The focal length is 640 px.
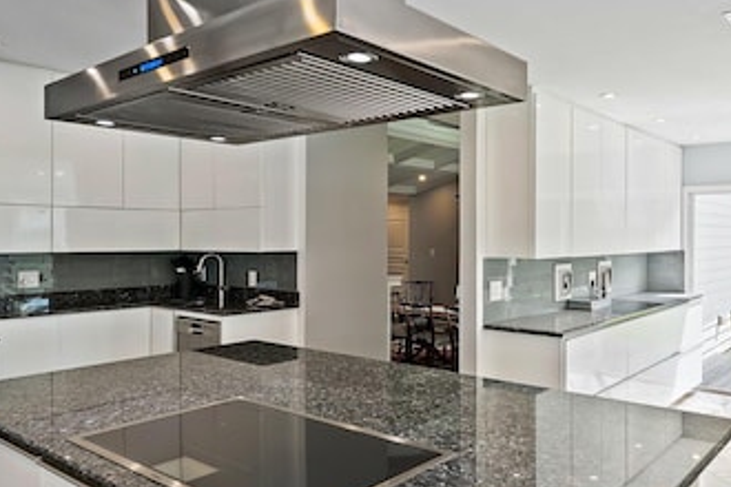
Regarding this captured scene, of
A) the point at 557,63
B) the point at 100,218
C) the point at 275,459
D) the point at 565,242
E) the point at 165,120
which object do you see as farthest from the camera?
the point at 100,218

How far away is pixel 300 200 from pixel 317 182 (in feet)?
0.78

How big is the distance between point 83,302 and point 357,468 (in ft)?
13.2

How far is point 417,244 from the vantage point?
11.2 meters

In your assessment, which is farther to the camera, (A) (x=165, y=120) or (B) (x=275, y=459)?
(A) (x=165, y=120)

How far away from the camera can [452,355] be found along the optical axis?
7.20m

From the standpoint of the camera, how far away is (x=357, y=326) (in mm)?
4992

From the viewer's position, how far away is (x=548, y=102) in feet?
12.8

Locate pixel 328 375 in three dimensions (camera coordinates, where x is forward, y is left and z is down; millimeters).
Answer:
(2408, 116, 486)

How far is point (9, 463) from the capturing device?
6.10ft

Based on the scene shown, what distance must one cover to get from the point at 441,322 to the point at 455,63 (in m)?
5.76

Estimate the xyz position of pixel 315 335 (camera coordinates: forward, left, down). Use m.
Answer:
(4.68, 0.32, 0.66)

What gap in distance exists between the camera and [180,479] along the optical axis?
4.73 feet

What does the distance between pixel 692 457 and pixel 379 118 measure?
1.26 metres

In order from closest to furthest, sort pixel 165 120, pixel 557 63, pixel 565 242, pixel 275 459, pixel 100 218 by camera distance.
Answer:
pixel 275 459, pixel 165 120, pixel 557 63, pixel 565 242, pixel 100 218

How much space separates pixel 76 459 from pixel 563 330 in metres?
2.68

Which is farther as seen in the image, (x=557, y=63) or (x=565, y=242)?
(x=565, y=242)

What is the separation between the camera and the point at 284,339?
456cm

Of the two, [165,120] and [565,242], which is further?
[565,242]

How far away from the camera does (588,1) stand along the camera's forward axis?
242 cm

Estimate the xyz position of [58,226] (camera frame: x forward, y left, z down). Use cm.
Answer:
(466, 199, -11)

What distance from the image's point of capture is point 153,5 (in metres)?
1.91

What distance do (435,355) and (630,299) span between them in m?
2.52
